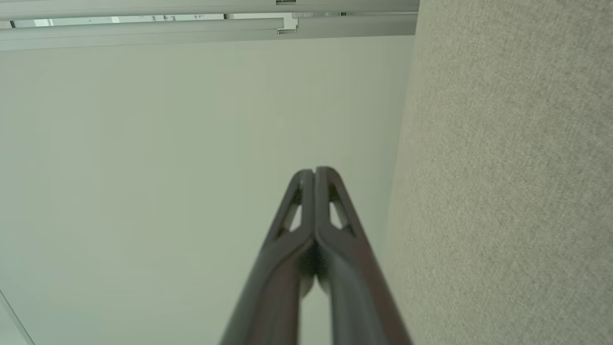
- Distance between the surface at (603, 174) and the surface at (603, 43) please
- The direct distance between the surface at (603, 174) and the surface at (603, 43) works out to 2.0 inches.
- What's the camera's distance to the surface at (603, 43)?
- Seen from the camera, the surface at (603, 43) lies at a depth of 5.7 inches.
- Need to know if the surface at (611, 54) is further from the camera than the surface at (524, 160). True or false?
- False
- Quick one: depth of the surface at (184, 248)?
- The surface at (184, 248) lies at roughly 34.7 inches from the camera.
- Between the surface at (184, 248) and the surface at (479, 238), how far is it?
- The surface at (184, 248) lies at a distance from the surface at (479, 238) of about 29.6 inches.
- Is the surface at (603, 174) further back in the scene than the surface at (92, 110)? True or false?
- False
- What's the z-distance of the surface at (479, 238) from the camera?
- The photo places the surface at (479, 238) at a depth of 9.8 inches.
